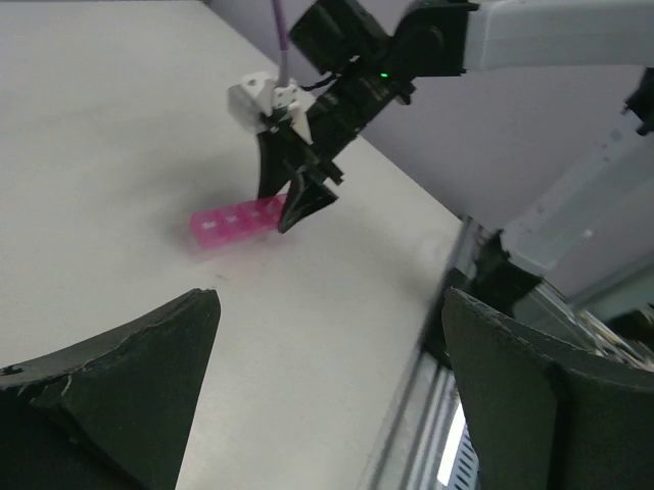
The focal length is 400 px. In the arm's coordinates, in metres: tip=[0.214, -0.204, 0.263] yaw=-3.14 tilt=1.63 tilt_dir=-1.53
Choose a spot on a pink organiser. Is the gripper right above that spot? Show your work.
Pink organiser: pixel (219, 227)
Spot straight below the gripper: (173, 465)
Error right in the image ~ -0.022 m (measured parallel to the ground, though from here the point appears right of the landing spot)
Error up in the image ~ 0.221 m
Image right, in the arm's axes = (cos(yaw), sin(yaw)) = (cos(-3.14), sin(-3.14)) = (-1.000, -0.002)
Image up, in the arm's axes = (-sin(yaw), cos(yaw)) = (0.002, -1.000)
Move = error right * image right + error up * image up = -0.022 * (-1.000, -0.002) + 0.221 * (0.002, -1.000) = (0.022, -0.221) m
Goal = tip + move = (0.214, -0.204) + (0.022, -0.221) = (0.236, -0.425) m
Length of the move = sqrt(0.022**2 + (-0.221)**2) = 0.222 m
Lined up (within 0.02 m)? 0.222 >= 0.02, so no
